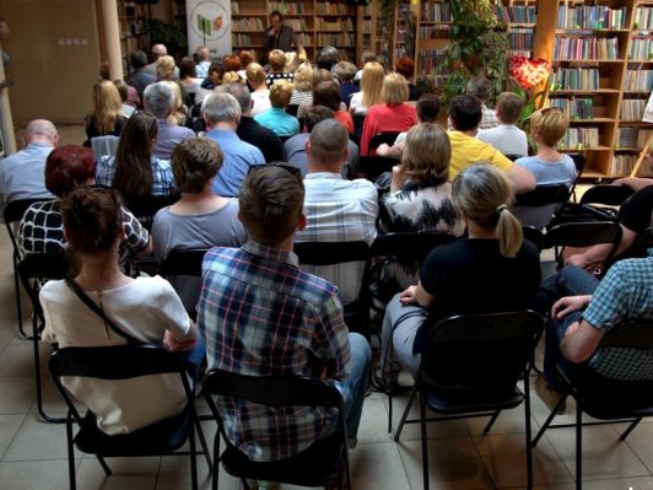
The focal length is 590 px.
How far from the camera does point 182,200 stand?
2721mm

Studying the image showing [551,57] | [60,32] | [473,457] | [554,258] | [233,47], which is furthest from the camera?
[233,47]

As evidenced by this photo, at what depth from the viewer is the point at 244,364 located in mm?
1798

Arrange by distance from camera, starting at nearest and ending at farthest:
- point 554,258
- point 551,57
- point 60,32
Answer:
point 554,258 < point 551,57 < point 60,32

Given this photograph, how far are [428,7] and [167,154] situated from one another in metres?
4.28

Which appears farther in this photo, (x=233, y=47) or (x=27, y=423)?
(x=233, y=47)

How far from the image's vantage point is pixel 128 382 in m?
1.92

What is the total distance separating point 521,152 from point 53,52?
8.00 m

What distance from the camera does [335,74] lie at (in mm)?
6525

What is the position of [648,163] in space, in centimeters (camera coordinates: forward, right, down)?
(309, 172, -43)

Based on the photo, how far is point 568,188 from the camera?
3.66 meters

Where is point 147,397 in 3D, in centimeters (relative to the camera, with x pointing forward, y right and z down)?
(199, -60, 51)

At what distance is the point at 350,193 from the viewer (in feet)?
9.08

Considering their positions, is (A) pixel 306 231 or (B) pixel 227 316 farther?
(A) pixel 306 231

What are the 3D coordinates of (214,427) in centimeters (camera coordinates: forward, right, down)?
(279, -53, 86)

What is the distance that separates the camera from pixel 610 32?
6.28m

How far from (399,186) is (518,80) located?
374 centimetres

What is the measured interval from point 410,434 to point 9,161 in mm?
2708

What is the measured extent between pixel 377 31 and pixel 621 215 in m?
7.06

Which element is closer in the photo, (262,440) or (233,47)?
(262,440)

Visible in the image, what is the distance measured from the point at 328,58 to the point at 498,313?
5958mm

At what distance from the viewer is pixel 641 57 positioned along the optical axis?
6.25 meters

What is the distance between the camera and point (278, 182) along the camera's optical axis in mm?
1762
